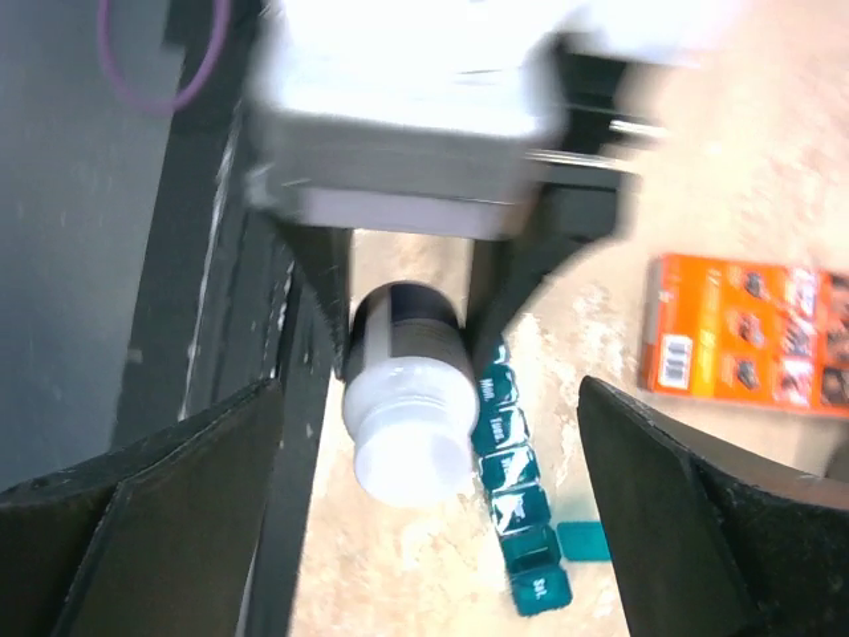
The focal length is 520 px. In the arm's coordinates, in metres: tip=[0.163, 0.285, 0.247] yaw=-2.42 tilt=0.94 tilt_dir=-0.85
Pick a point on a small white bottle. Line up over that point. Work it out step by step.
Small white bottle: pixel (411, 397)
Spot straight below the gripper: (430, 384)
Offset right in the picture ≈ -0.006 m
Offset up in the picture ≈ -0.004 m
Picture right, in the arm's axes = (cos(yaw), sin(yaw)) = (cos(-2.42), sin(-2.42)) = (-0.751, -0.661)
Picture up, in the arm's axes = (-sin(yaw), cos(yaw)) = (0.661, -0.751)
Move = offset right × picture right + offset up × picture up = -0.006 × (-0.751, -0.661) + (-0.004) × (0.661, -0.751) = (0.002, 0.007) m
Goal = tip + move = (0.163, 0.285) + (0.002, 0.007) = (0.165, 0.292) m
Distance to move = √(0.002² + 0.007²) = 0.007 m
Lined up already (within 0.02 m)? 0.007 < 0.02, so yes
